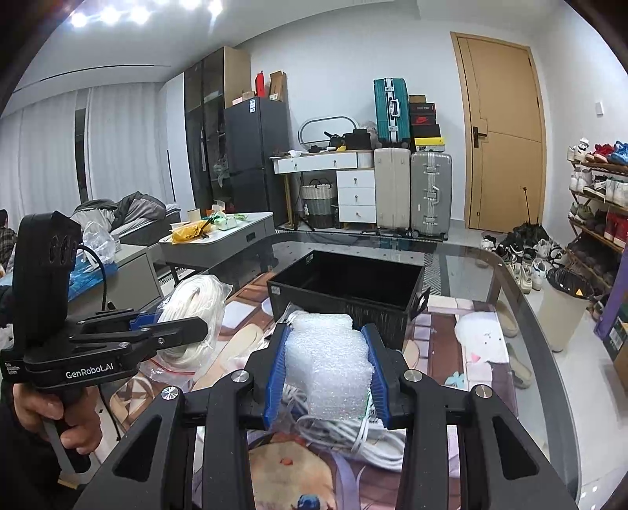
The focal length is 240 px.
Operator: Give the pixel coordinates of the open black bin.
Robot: (x=345, y=290)
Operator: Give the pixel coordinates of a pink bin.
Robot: The camera can't see the pink bin from here.
